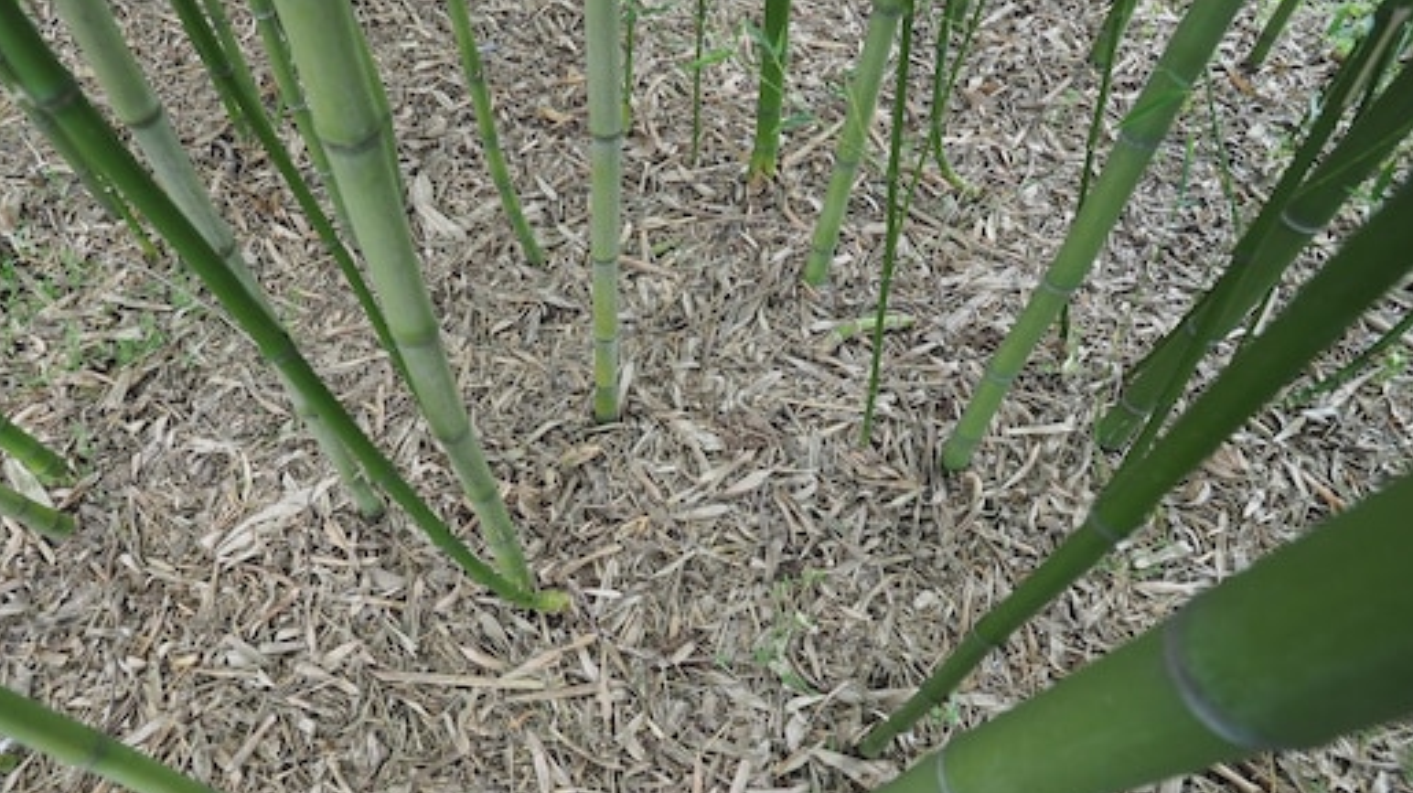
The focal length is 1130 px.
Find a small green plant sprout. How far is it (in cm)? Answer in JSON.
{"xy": [788, 629], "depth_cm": 149.5}
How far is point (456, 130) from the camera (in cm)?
195.9
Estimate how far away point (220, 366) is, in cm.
175.4
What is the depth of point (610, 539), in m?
1.584
